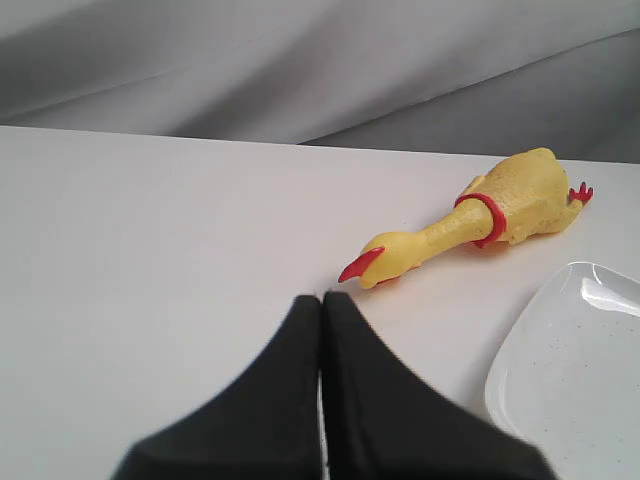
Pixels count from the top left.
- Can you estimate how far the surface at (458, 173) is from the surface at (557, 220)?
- 15.5 cm
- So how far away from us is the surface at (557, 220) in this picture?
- 48.0 cm
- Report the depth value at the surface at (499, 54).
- 76.4 cm
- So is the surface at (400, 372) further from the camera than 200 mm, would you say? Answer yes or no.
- no
